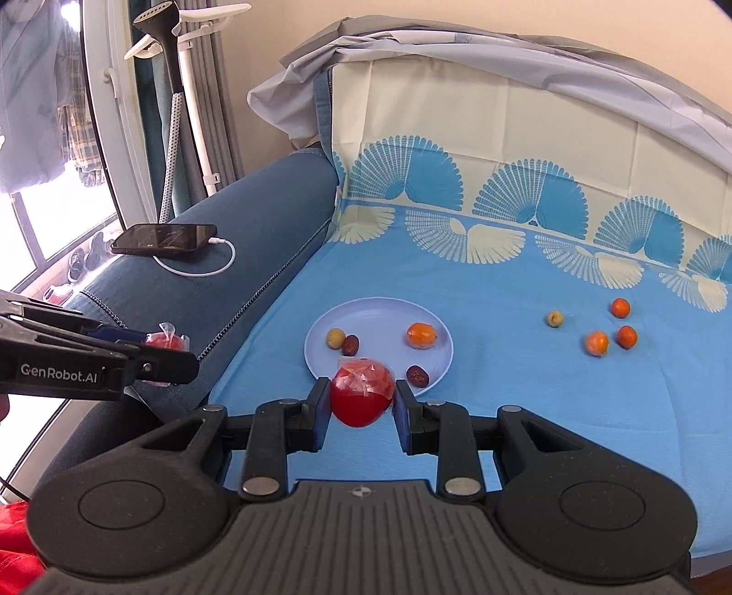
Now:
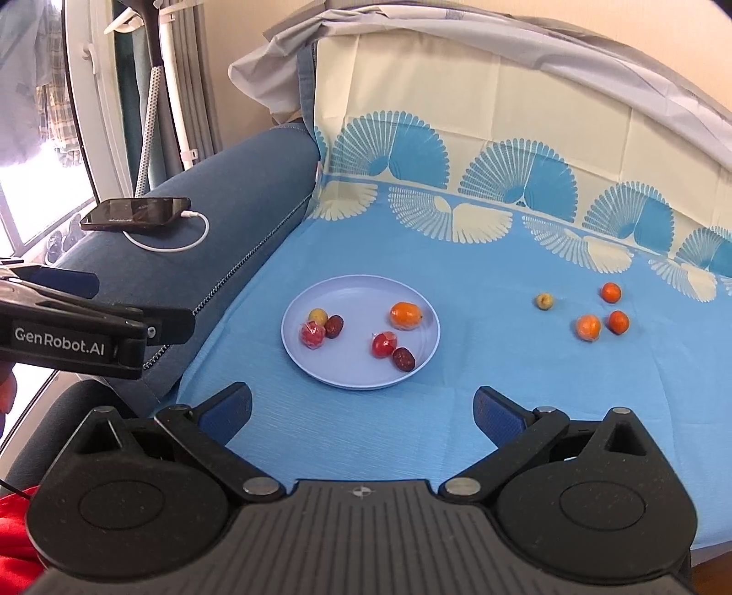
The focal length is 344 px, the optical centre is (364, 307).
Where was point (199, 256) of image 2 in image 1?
[226, 280]
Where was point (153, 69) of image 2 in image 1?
[174, 95]
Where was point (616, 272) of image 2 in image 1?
[627, 287]
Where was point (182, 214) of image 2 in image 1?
[209, 241]
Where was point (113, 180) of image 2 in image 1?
[137, 201]
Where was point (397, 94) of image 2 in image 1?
[410, 119]
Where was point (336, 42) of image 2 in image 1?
[350, 68]
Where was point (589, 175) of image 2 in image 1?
[598, 191]
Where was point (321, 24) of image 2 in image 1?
[335, 51]
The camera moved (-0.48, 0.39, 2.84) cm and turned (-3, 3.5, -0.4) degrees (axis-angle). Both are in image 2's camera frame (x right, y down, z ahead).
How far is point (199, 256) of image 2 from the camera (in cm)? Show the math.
In image 1: (226, 280)
Lens distortion: too large to triangulate
Estimated depth ~ 40.7 cm
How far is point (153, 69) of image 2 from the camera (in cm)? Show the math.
In image 1: (174, 95)
Lens distortion: too large to triangulate
Estimated depth ~ 55.1 cm
